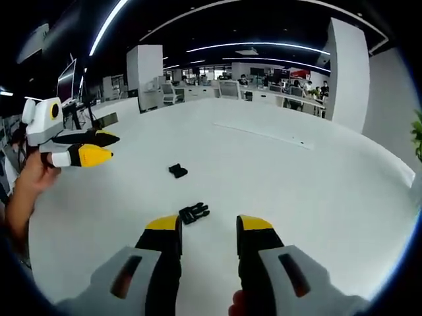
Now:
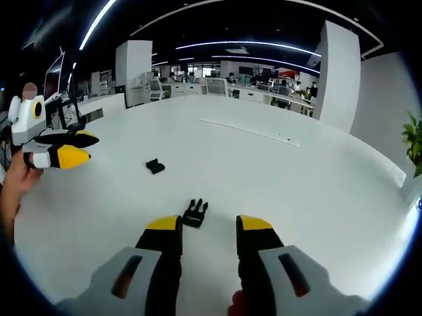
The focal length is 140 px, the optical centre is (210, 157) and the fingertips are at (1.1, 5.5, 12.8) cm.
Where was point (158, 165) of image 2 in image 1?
[181, 170]
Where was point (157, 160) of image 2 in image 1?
[179, 164]
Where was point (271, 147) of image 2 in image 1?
[285, 150]
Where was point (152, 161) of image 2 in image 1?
[175, 166]
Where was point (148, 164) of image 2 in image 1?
[171, 168]
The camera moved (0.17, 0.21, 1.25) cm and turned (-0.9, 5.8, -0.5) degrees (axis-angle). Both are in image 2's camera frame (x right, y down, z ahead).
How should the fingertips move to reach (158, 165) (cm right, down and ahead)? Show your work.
Match in image 1: (181, 170)
Lens distortion: small
Corrected for the turn = (181, 170) rotated by (0.9, -5.8, 0.5) degrees = (166, 168)
Shift in x = 166 - 158 = 8 px, too small to triangulate
Depth ≈ 19.4 cm
Right of the camera ≈ -7.5 cm
Down from the camera ≈ 1.2 cm
Offset = (right, down, depth) - fingertips = (-7.5, 1.2, 19.4) - (1.1, 5.5, 12.8) = (-8.6, -4.3, 6.6) cm
Would closing now pinch that exact spot? no
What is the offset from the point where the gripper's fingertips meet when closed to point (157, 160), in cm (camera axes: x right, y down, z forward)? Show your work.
Match in image 1: (179, 164)
Lens distortion: small
Corrected for the turn = (179, 164) rotated by (0.9, -5.8, 0.5) degrees = (164, 162)
Shift in x = 164 - 157 = 7 px, too small to triangulate
Depth ≈ 20.6 cm
Right of the camera ≈ -8.2 cm
Down from the camera ≈ 0.4 cm
Offset = (right, down, depth) - fingertips = (-8.2, 0.4, 20.6) - (1.1, 5.5, 12.8) = (-9.3, -5.1, 7.8) cm
Would closing now pinch that exact spot? no
